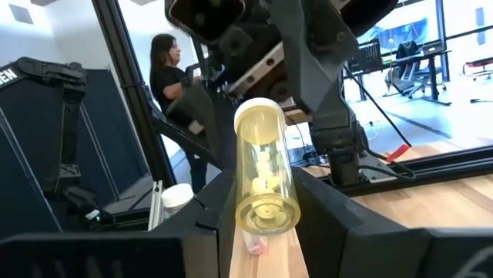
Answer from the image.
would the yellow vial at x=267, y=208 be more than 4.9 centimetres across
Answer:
No.
